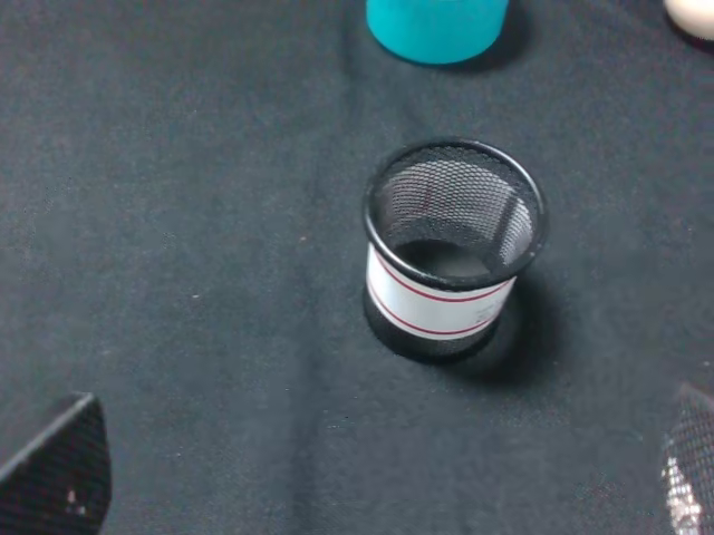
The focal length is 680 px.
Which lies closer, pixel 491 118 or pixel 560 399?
pixel 560 399

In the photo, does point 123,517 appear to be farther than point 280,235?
No

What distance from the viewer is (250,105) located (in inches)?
18.94

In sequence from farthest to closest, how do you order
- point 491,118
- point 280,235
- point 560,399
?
point 491,118, point 280,235, point 560,399

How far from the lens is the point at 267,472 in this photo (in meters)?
0.346

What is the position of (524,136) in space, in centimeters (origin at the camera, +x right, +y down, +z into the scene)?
(11.7, -8.8, 47.2)

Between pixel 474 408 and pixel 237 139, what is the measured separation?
0.239 meters

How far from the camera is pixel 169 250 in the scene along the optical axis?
0.415m

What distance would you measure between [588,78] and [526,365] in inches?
9.44

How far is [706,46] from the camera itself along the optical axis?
52.4cm

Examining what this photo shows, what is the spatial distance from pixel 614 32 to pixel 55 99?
417 millimetres

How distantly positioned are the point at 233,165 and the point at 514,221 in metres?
0.195

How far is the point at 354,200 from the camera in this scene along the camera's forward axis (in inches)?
17.29

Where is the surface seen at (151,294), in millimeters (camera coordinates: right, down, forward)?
(-119, 18, 398)

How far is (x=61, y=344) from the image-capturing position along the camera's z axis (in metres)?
0.379

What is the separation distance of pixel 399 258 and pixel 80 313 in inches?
7.78

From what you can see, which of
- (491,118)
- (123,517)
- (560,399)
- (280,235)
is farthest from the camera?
(491,118)

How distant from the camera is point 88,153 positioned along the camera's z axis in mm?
453

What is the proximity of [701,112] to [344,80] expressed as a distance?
256 mm

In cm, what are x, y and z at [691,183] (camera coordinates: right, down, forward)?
(22.2, -5.4, 45.4)

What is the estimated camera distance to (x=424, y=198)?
37.8cm

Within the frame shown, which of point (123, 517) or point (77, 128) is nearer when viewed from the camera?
point (123, 517)

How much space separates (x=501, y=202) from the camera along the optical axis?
1.185ft
